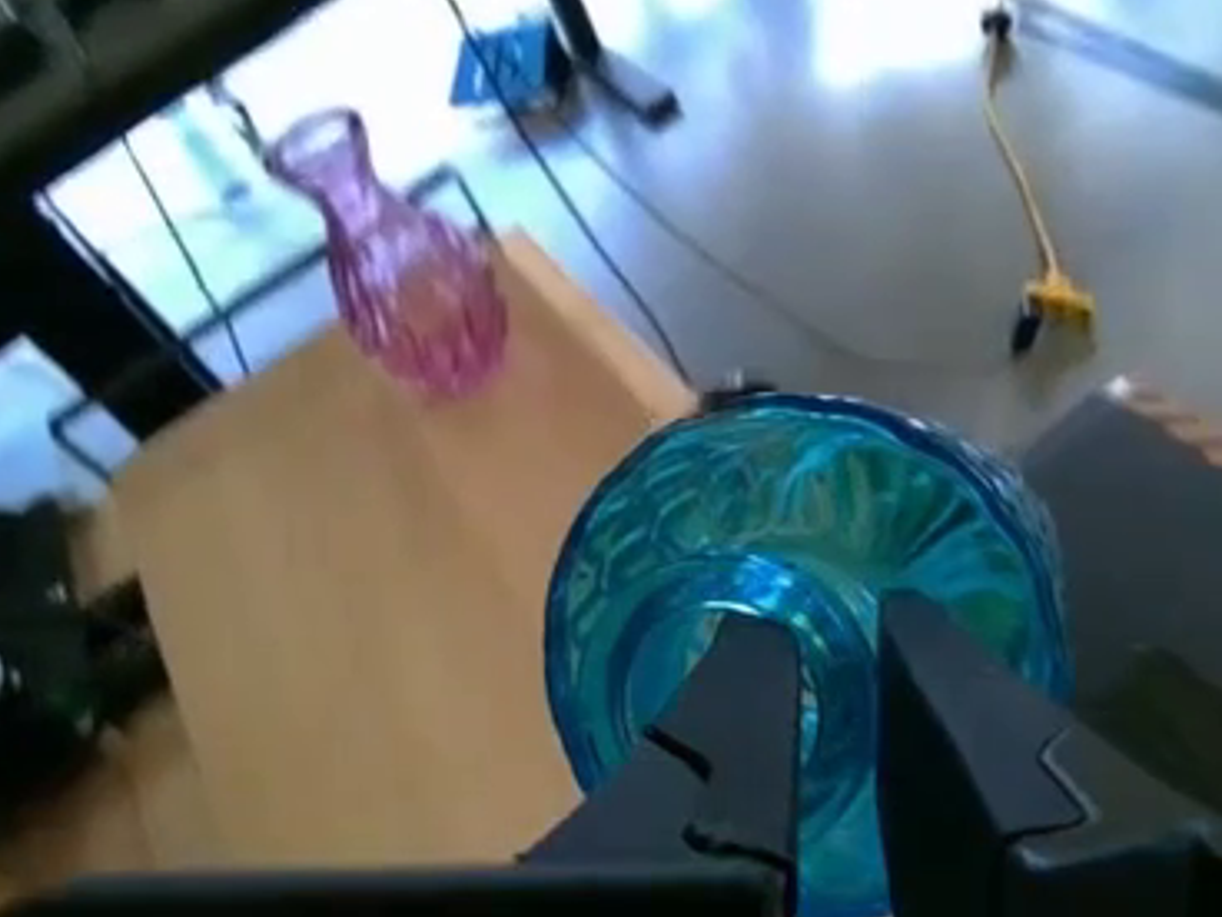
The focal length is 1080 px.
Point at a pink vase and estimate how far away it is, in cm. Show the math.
Location: (413, 274)
Edge pixels: (273, 144), (497, 367)
Apparent size = √((497 − 273)² + (367 − 144)²) = 316 px
Physical size ≈ 11.3 cm
Depth = focal length × physical size ÷ apparent size = 1080 × 11.3 ÷ 316 = 38.6 cm
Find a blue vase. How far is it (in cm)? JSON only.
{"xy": [795, 506], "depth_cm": 12.1}
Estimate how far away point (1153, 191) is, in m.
1.783
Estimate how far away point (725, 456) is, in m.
0.123
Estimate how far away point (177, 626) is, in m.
0.401
